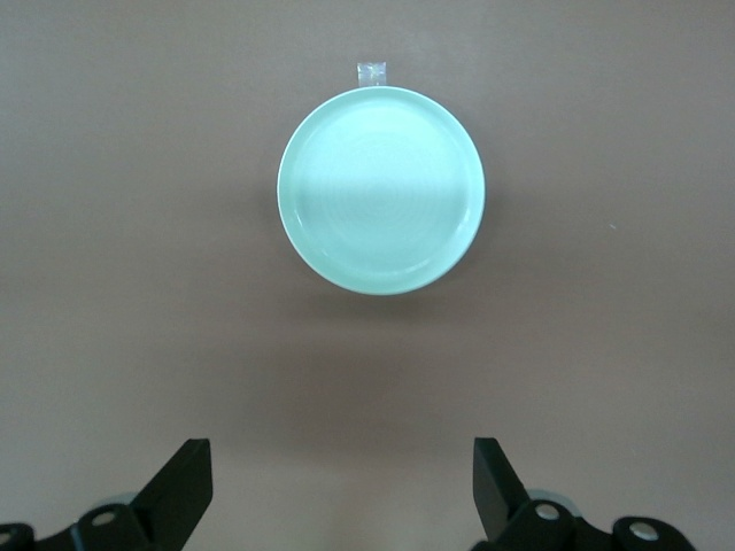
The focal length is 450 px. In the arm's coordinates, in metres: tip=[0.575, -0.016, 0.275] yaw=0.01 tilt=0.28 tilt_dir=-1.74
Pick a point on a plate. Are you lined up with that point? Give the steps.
Plate: pixel (381, 180)
Spot straight below the gripper: (374, 241)
Error right in the picture ≈ 0.008 m
Error up in the picture ≈ 0.056 m
Picture right, in the arm's axes = (cos(yaw), sin(yaw)) = (cos(0.01), sin(0.01)) = (1.000, 0.010)
Picture up, in the arm's axes = (-sin(yaw), cos(yaw)) = (-0.010, 1.000)
Move = error right × picture right + error up × picture up = 0.008 × (1.000, 0.010) + 0.056 × (-0.010, 1.000) = (0.007, 0.056) m
Target = tip + move = (0.575, -0.016) + (0.007, 0.056) = (0.582, 0.040) m
Length of the move = √(0.007² + 0.056²) = 0.056 m
Lined up (within 0.02 m)? 0.056 ≥ 0.02, so no
